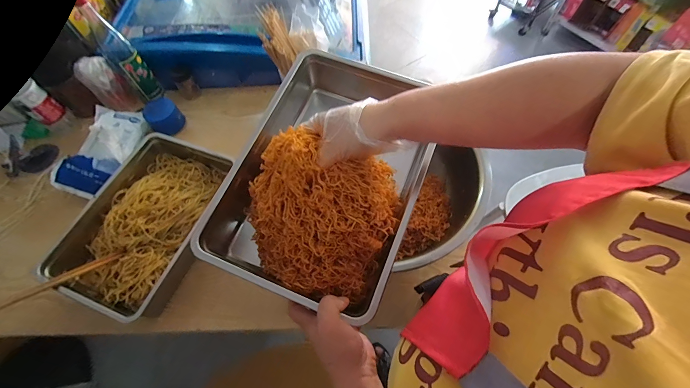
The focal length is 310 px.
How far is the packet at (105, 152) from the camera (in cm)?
68.5
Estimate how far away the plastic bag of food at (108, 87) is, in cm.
74.3
